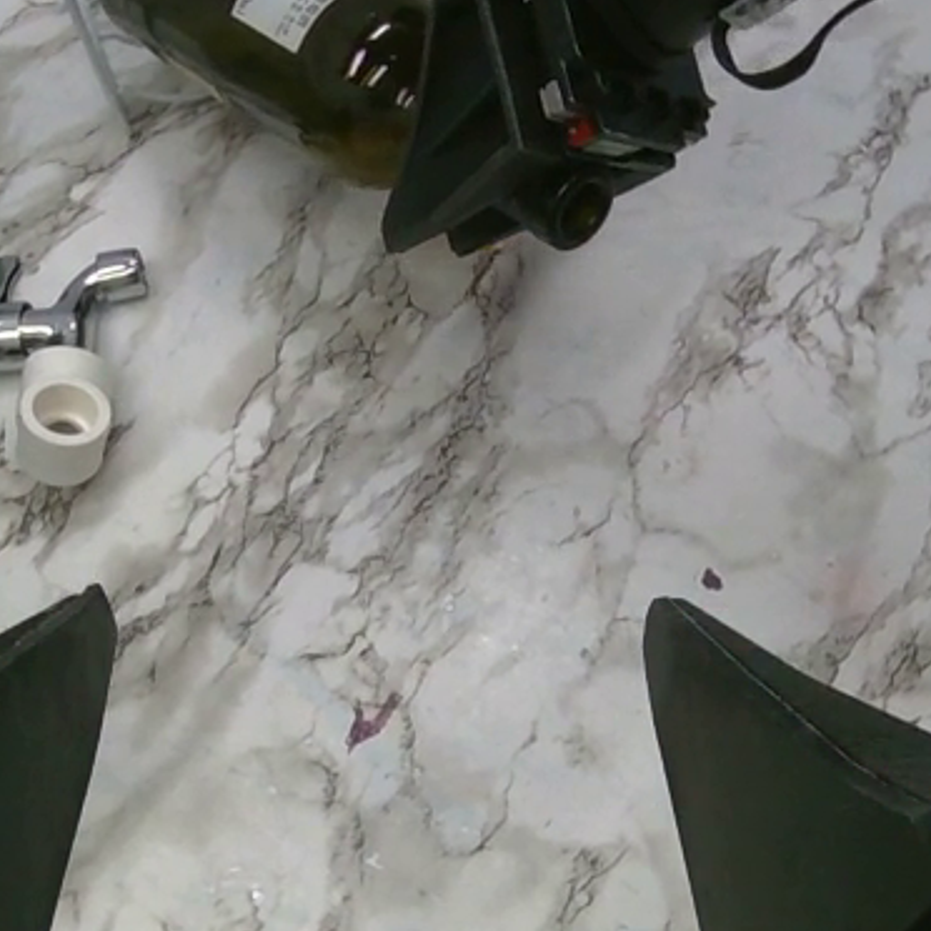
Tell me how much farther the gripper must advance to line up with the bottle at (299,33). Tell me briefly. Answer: About 27.0 cm, forward only.
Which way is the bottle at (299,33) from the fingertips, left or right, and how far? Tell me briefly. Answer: Roughly 3.7 cm left for the bottle at (299,33).
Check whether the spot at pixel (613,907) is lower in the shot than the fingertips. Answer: Yes.
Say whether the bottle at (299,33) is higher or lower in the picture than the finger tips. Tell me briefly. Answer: The bottle at (299,33) is higher in the picture.
